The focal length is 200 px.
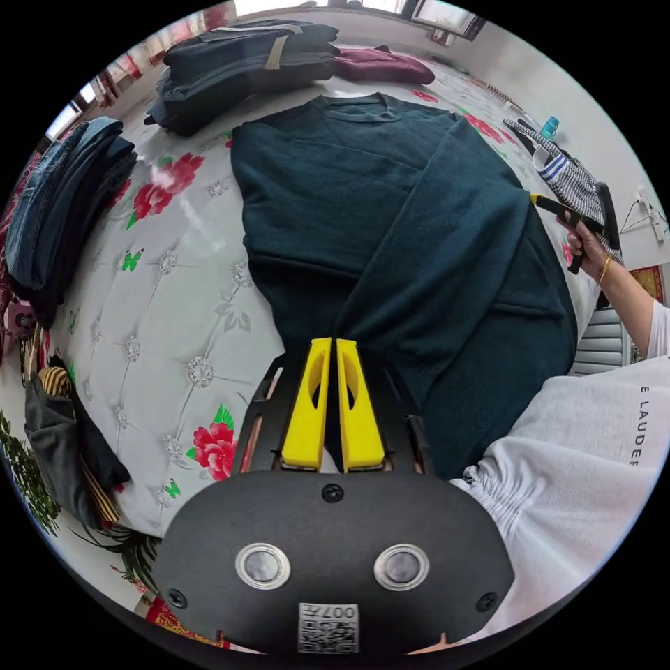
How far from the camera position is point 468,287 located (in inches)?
7.04

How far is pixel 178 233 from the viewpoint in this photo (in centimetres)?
17.5

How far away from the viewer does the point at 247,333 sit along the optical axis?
0.18 m

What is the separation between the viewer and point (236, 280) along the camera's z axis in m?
0.18

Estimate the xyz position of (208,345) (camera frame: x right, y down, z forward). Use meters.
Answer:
(-0.133, 0.004, 0.176)

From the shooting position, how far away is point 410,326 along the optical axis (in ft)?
0.56

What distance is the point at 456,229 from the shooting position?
17.8 cm

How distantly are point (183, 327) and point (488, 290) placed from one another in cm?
34.1

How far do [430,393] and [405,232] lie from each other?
166mm

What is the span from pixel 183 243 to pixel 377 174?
9.70 inches

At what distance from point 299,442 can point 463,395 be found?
0.630ft

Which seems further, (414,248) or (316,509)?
(414,248)

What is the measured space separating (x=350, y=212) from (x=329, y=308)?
0.339 ft

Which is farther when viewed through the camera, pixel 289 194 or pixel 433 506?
pixel 289 194

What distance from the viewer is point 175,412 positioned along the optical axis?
0.562 ft

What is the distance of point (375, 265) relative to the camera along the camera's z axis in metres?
0.17

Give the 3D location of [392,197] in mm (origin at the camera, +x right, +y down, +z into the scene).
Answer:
(62, -161, 181)

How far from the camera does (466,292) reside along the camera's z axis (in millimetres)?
179

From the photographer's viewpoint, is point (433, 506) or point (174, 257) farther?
point (174, 257)

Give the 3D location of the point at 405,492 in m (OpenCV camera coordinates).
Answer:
(0.020, 0.044, 0.045)

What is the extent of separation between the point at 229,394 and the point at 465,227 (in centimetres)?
31.6
